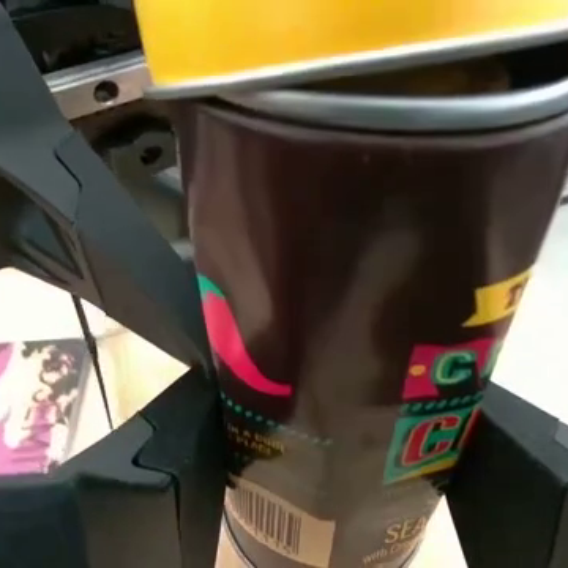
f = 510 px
What translation, sideways and vertical only, points the jaws at the small yellow-rimmed tin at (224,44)?
Answer:
1.6 cm to the left, 6.0 cm up.
Looking at this frame, how far are the fingertips from the can at (371,210)?
Answer:
6.3 cm.
